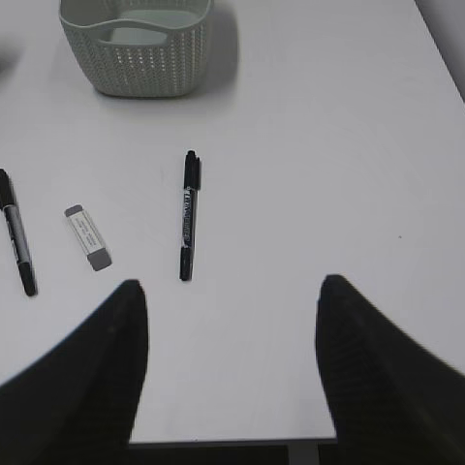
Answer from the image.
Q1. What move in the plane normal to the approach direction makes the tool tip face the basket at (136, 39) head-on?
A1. Left by 3.5 inches, up by 1.4 inches.

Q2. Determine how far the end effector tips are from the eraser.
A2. 11.5 inches.

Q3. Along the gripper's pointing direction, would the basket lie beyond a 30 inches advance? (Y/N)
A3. N.

